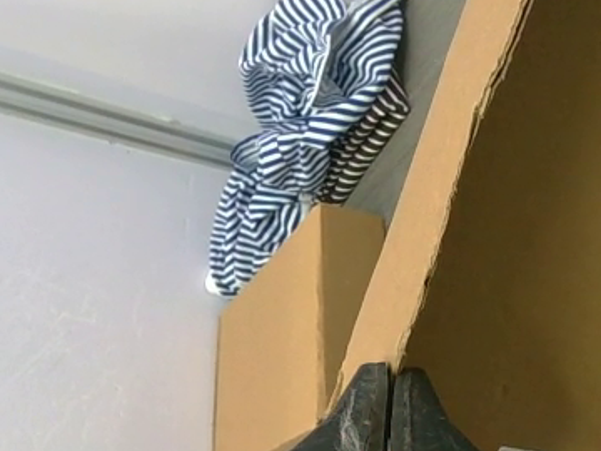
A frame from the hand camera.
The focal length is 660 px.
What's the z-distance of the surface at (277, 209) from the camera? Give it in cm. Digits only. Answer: 65.9
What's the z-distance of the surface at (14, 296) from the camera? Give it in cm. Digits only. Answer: 66.7
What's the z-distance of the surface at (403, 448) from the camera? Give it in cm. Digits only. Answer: 9.1
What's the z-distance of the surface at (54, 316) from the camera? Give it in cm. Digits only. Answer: 67.3
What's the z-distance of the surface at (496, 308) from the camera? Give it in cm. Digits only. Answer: 17.6
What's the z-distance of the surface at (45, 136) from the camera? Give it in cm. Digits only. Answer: 76.3
